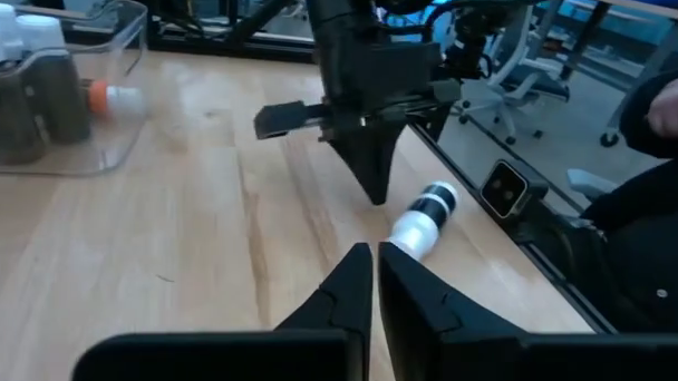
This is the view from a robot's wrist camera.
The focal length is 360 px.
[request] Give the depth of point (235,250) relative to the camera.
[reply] About 10.6 in
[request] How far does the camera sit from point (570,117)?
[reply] About 115.1 in
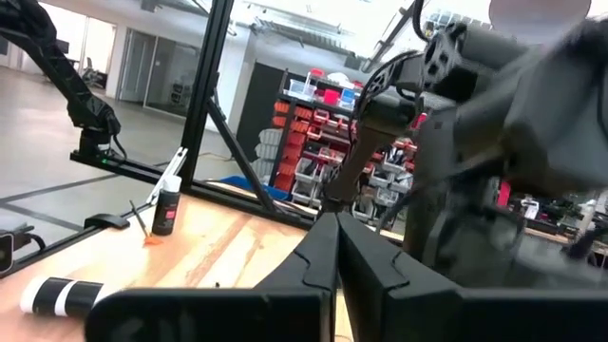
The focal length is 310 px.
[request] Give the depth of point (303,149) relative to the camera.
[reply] About 94.5 in
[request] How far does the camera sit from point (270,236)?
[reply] About 24.7 in
